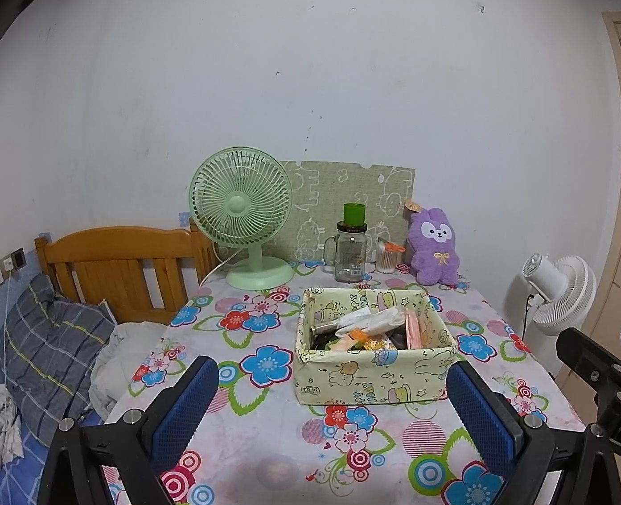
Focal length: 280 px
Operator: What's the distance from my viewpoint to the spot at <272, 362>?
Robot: 40.5 centimeters
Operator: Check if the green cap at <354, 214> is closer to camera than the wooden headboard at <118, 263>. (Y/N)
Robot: Y
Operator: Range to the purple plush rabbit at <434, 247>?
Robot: 65.7 centimeters
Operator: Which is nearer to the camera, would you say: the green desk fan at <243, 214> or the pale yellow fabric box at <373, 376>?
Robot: The pale yellow fabric box
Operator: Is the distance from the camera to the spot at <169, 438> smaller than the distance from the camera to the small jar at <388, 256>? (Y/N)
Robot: Y
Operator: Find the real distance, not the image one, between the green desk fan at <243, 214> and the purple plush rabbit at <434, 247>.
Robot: 47.2 centimeters
